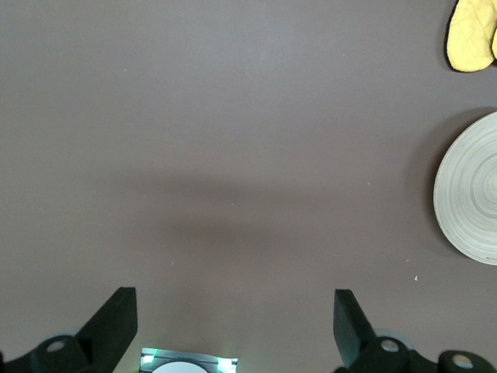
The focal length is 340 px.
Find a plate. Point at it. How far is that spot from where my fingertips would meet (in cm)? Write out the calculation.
Where the fingertips would meet: at (237, 295), depth ~ 16.4 cm
Plate: at (482, 187), depth ~ 61.7 cm
Forward = object depth - fingertip depth = 61.7 - 16.4 = 45.3 cm
Right of the fingertips ~ 42.9 cm
Down from the fingertips ~ -2.8 cm
Total distance = sqrt(forward**2 + right**2 + down**2) = sqrt(45.3**2 + 42.9**2 + (-2.8)**2) = 62.5 cm
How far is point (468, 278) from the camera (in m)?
0.676
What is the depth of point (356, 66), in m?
0.579
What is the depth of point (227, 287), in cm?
65.4
